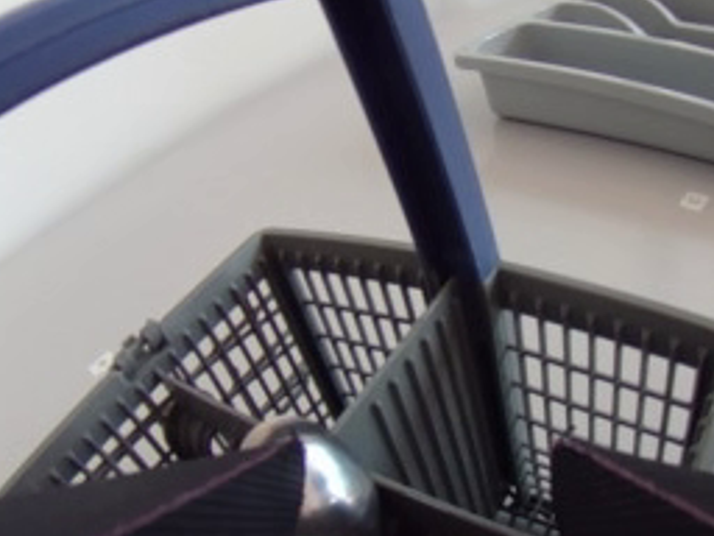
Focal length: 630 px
From the camera's viewpoint, the farther of the divider wall located at <450, 406> and the point at <358, 498> is the divider wall located at <450, 406>.
From where the picture was taken, the point at <497, 481> is about eighteen centimetres away.
From the viewpoint of this photo, the metal spoon located at <327, 515> is eleven centimetres away.
